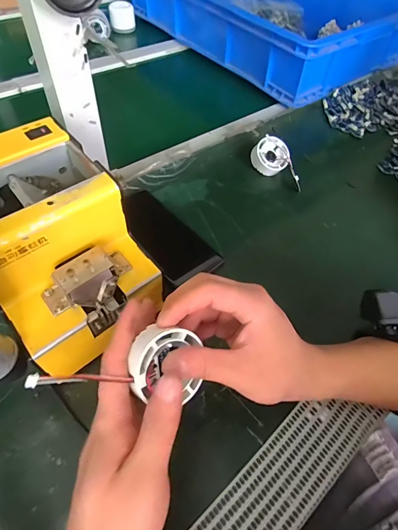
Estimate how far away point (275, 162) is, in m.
0.485
